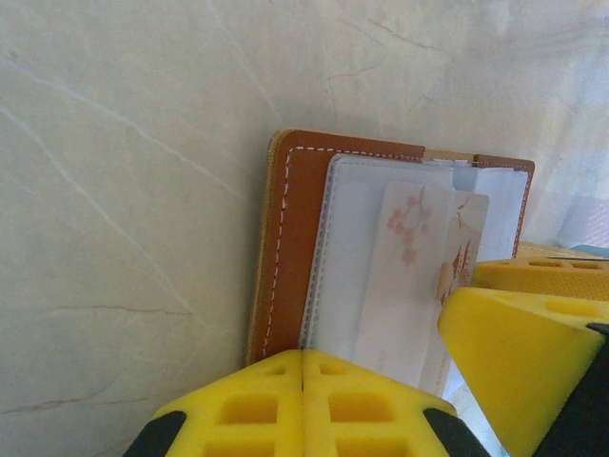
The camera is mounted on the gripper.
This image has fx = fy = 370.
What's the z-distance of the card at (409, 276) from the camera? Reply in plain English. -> 11.1 centimeters.
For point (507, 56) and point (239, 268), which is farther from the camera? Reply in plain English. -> That's point (507, 56).
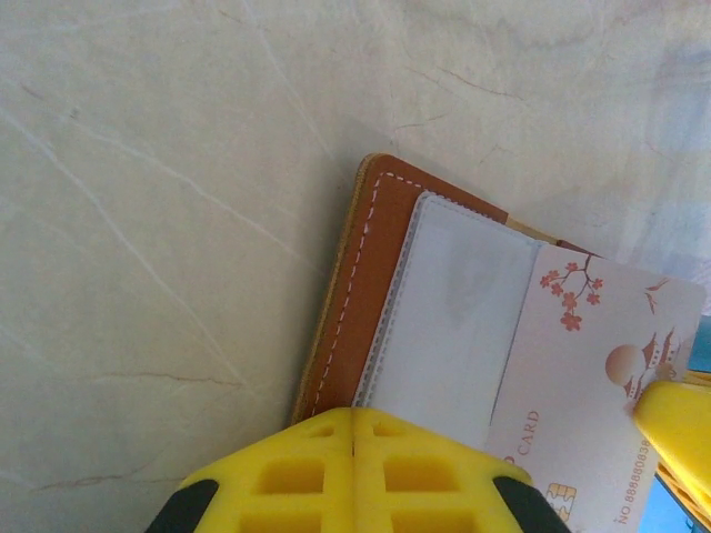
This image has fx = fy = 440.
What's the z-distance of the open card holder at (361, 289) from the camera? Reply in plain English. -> 8.6 centimeters.
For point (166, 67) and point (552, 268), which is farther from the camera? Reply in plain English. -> That's point (552, 268).
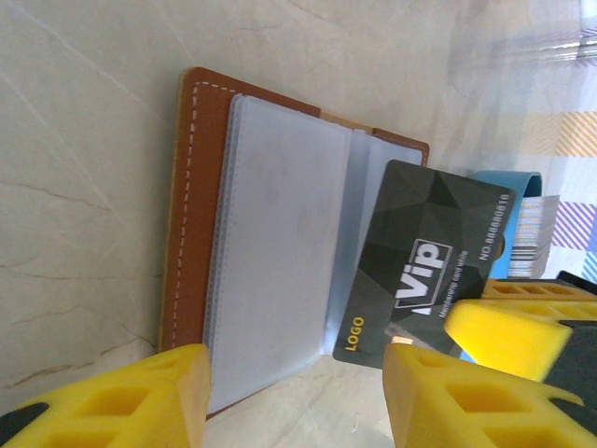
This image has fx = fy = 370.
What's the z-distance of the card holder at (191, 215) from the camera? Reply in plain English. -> 9.6 centimeters.
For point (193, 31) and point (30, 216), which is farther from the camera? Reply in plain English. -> That's point (193, 31).
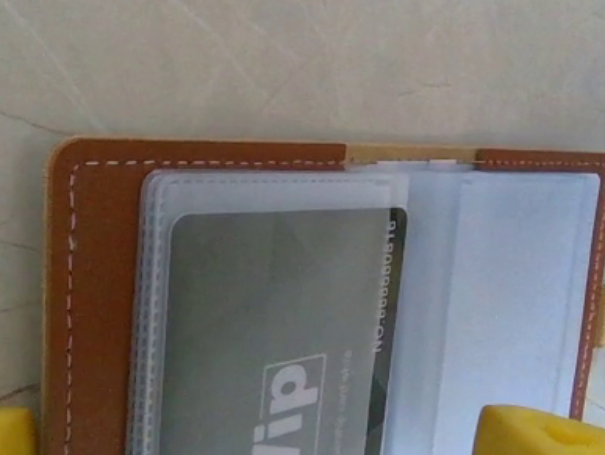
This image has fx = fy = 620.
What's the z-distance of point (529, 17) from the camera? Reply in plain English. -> 15.9 centimeters.
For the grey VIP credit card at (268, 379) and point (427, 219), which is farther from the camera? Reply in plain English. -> That's point (427, 219).
